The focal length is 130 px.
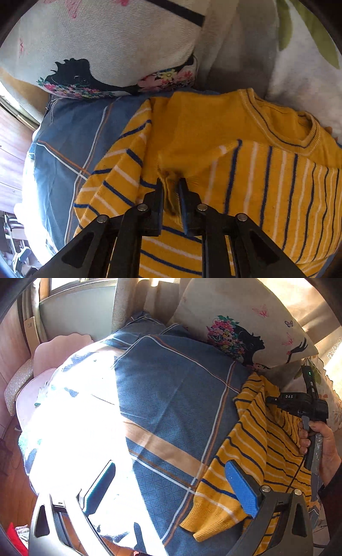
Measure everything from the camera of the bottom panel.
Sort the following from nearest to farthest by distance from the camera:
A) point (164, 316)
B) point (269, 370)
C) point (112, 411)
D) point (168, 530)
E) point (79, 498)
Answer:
1. point (79, 498)
2. point (168, 530)
3. point (112, 411)
4. point (164, 316)
5. point (269, 370)

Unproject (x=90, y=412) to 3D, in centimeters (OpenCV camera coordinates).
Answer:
(-12.5, -1.4, 17.8)

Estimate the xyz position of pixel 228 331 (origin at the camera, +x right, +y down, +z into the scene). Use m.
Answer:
(0.147, -0.226, 0.248)

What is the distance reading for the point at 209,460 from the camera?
0.192 m

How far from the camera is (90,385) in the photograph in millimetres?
196

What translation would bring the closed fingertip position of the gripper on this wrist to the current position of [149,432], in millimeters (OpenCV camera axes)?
(-30, -20, 60)

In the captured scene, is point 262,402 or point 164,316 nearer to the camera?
point 262,402

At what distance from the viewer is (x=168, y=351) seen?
264 millimetres

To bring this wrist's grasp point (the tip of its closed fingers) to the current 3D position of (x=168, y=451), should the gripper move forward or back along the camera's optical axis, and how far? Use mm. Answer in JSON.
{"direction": "forward", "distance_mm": 54}

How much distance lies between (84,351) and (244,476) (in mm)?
347

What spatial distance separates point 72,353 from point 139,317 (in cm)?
50.4

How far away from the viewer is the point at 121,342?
24.2 centimetres

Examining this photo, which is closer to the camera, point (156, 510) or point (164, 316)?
point (156, 510)

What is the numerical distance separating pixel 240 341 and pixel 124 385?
0.302 metres

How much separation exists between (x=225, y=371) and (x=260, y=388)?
0.101 m

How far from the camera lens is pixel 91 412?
17.9 centimetres

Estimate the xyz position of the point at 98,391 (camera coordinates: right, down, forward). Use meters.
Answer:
(-0.122, -0.051, 0.197)

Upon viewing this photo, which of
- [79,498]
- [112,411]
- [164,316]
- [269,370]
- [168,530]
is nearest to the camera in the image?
[79,498]

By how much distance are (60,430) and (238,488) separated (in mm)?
232

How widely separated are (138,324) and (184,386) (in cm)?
26.5

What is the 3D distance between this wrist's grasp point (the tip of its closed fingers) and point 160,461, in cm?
5.2

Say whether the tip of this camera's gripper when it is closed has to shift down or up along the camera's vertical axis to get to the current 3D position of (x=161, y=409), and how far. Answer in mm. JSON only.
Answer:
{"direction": "up", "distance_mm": 55}

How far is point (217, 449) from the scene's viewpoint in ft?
0.666

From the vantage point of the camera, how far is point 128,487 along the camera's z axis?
0.149 m

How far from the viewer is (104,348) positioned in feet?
0.767

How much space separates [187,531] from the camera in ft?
0.443
